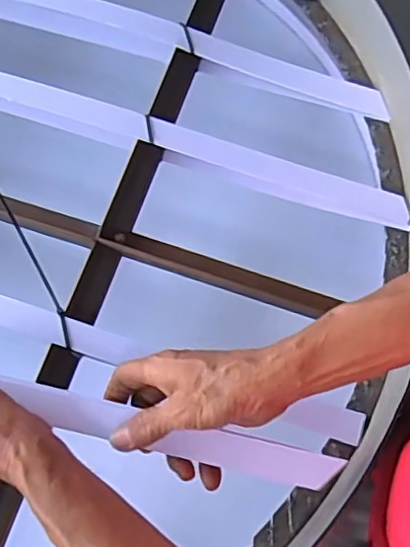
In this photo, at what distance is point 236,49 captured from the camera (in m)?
0.637

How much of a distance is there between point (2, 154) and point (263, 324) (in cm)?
36.1

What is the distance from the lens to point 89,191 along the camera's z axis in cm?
67.5

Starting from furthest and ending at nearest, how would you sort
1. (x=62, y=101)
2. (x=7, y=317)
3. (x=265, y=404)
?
(x=62, y=101) > (x=7, y=317) > (x=265, y=404)

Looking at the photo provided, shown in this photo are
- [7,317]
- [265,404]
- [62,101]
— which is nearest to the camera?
[265,404]

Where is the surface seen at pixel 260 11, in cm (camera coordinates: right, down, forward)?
(7.1, -33.0, 76.5)

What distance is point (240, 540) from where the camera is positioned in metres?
0.498

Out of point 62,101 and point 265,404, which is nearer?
point 265,404

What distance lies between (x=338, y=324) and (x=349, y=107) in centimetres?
31.5

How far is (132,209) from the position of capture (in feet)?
2.040

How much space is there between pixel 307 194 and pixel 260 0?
1.014 feet

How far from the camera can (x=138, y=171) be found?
23.97 inches

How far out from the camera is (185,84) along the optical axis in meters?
0.665

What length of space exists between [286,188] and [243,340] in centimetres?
18.8

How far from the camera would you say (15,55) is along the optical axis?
72.6 cm

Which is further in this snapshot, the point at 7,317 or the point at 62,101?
the point at 62,101

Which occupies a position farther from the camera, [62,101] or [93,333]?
[62,101]

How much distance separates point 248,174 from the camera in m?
0.596

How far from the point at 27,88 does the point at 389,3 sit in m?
0.494

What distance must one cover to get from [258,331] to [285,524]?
0.231m

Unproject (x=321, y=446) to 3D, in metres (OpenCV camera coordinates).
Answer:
(0.102, 0.151, 0.519)

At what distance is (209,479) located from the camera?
1.465ft

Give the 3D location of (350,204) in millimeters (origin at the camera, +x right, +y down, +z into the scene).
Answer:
(145, -68, 595)
